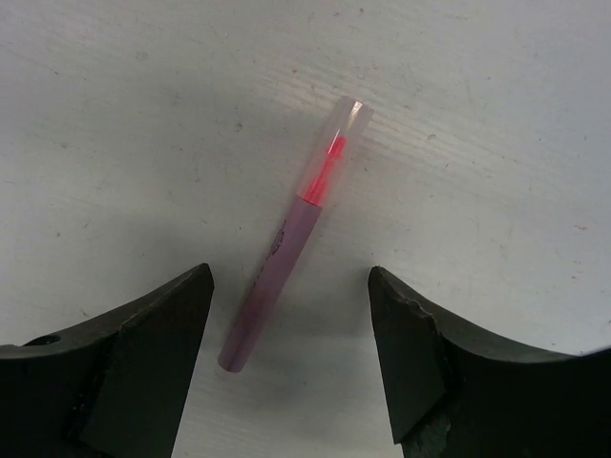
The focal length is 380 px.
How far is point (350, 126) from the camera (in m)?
0.138
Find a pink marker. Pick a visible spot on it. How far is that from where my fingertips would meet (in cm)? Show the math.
Where the fingertips would meet: at (289, 276), depth: about 14.9 cm
Pink marker: at (286, 243), depth: about 14.2 cm
Ahead = object depth - fingertip depth = 14.2 - 14.9 = -0.7 cm
Right of the fingertips: about -0.1 cm
Down from the fingertips: about -1.3 cm
Distance = sqrt(ahead^2 + right^2 + down^2) = sqrt((-0.7)^2 + (-0.1)^2 + (-1.3)^2) = 1.5 cm
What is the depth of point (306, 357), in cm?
16.1
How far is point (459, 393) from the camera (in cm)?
6.5
